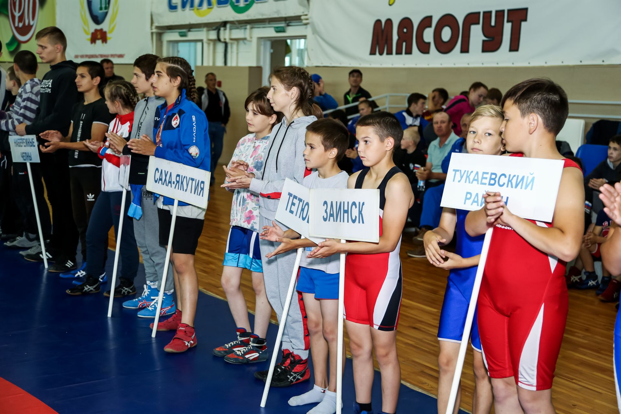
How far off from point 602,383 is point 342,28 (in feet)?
22.2

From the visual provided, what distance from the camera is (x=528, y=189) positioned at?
5.50 feet

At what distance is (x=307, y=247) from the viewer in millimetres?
2596

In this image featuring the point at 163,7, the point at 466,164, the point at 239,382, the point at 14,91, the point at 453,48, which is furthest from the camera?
the point at 163,7

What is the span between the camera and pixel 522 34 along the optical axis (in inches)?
260

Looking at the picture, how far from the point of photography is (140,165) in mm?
3461

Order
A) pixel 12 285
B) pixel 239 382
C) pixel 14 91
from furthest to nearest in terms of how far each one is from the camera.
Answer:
pixel 14 91 > pixel 12 285 > pixel 239 382

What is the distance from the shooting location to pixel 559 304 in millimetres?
1707

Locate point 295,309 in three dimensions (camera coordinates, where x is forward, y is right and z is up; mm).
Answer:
(2721, -67, -467)

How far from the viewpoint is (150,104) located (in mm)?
3473

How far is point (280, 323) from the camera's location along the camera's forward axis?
252cm

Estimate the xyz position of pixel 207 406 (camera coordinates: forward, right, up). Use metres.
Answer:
(2.55, -0.44, -0.86)

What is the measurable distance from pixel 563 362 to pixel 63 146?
3466 millimetres

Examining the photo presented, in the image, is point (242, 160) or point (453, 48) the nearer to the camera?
point (242, 160)

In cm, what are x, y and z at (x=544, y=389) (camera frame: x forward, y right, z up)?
(172, 68, -53)

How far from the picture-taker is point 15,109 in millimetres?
4777

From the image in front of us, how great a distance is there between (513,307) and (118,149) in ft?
8.21

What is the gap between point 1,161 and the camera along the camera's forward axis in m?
5.32

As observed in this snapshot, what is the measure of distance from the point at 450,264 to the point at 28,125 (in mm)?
3702

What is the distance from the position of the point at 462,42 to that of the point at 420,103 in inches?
37.2

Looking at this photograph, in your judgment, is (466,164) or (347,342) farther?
(347,342)

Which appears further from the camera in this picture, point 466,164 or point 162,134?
point 162,134

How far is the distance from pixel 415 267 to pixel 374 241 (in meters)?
3.17
